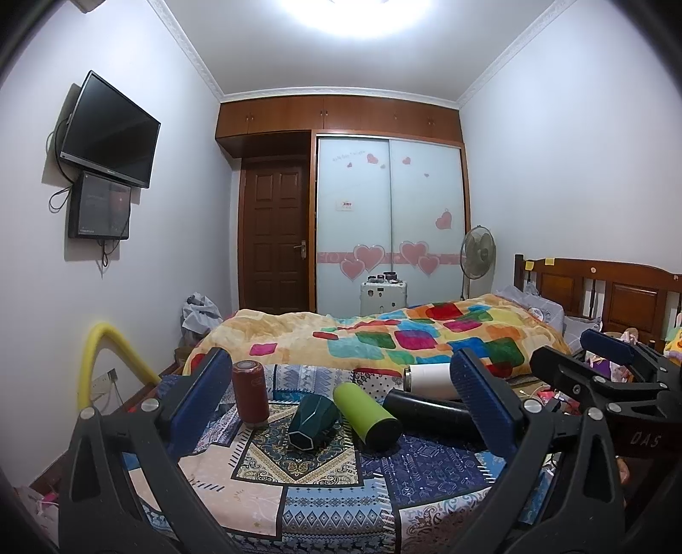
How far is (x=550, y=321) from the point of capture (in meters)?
0.985

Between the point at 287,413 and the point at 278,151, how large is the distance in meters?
2.855

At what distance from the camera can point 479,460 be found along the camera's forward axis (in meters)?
0.282

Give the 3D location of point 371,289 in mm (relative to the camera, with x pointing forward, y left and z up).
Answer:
(2020, -223, -116)

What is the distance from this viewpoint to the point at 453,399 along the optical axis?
46.2cm

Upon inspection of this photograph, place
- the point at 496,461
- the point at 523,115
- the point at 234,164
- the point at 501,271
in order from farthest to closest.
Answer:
1. the point at 234,164
2. the point at 501,271
3. the point at 523,115
4. the point at 496,461

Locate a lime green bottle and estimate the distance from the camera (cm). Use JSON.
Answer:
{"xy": [366, 411], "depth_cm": 38.0}

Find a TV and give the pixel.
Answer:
(109, 130)

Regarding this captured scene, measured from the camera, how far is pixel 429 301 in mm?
2376

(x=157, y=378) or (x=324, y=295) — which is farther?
(x=324, y=295)

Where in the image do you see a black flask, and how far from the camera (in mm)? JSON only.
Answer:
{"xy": [426, 414], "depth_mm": 375}

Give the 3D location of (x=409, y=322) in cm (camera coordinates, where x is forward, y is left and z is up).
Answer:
(112.0, -29.6, -21.1)

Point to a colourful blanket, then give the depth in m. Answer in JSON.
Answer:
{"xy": [384, 337], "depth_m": 0.969}

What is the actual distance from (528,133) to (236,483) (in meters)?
2.189

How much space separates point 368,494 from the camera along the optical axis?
250mm

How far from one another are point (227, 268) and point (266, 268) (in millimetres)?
463

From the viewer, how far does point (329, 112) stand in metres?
2.195

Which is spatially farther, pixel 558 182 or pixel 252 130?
pixel 252 130

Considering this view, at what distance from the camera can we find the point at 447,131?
7.458 feet

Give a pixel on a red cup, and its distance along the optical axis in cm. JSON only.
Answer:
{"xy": [249, 392], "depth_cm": 38.9}

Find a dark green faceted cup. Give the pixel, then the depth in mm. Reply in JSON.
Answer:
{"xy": [310, 422], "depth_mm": 358}

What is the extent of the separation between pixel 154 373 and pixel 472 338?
174.6cm

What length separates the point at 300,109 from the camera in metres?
2.175
